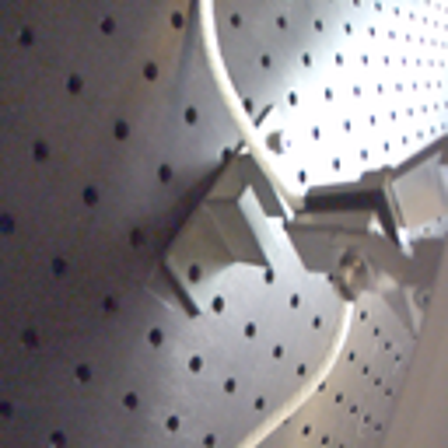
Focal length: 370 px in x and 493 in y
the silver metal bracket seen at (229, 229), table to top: 2.9 cm
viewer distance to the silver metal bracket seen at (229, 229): 16.7 cm
